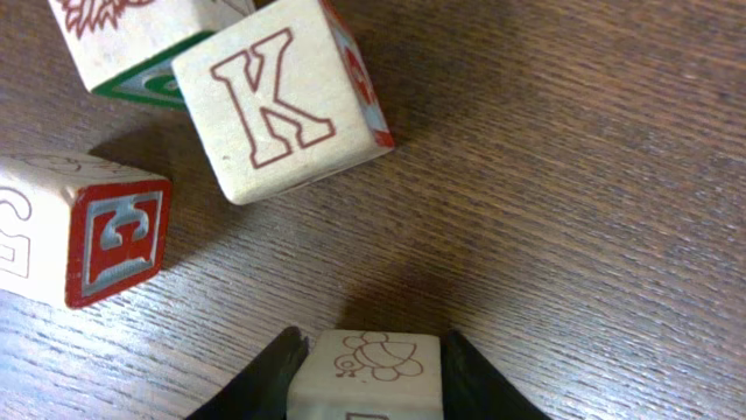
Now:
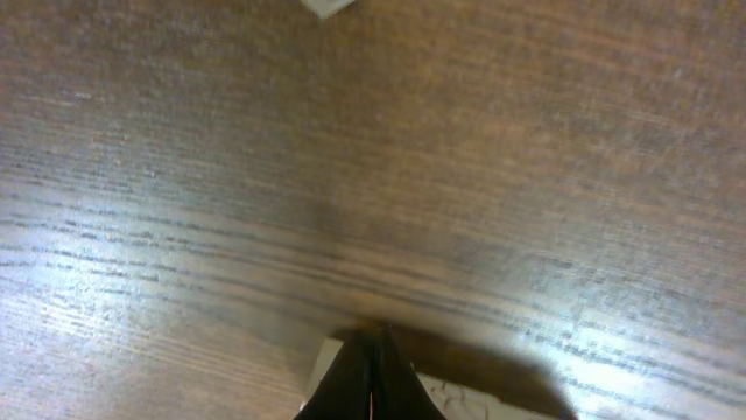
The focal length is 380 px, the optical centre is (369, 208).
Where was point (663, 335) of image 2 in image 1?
out of view
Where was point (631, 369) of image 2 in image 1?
out of view
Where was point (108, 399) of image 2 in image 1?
out of view
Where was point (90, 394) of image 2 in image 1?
out of view
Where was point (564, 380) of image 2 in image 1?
out of view
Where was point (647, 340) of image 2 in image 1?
out of view
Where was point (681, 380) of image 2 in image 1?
out of view
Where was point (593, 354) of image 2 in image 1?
out of view
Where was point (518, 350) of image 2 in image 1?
out of view
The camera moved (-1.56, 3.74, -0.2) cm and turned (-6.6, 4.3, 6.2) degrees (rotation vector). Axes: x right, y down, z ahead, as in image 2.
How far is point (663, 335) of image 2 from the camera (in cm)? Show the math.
Match in image 1: out of view, so can't triangulate
Depth ≈ 11.4 cm
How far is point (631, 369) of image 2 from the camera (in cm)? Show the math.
Match in image 1: out of view, so can't triangulate
Depth ≈ 11.8 cm
